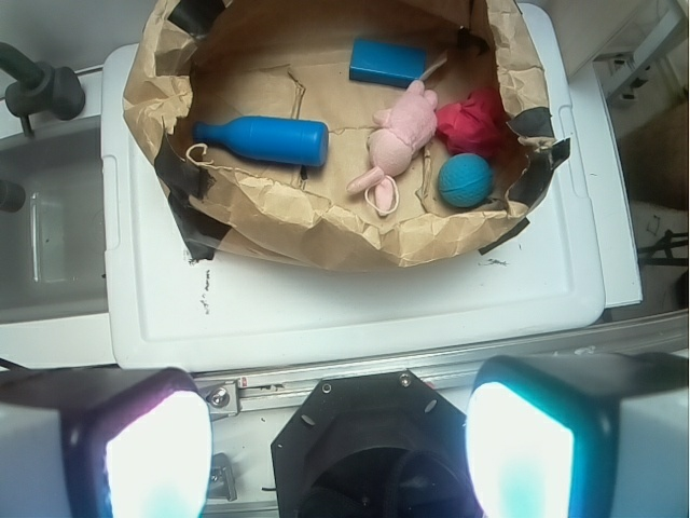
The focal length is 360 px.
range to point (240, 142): 27 cm
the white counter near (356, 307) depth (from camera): 28 cm
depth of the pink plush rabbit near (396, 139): 26 cm
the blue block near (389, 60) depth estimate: 29 cm
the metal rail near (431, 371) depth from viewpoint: 28 cm
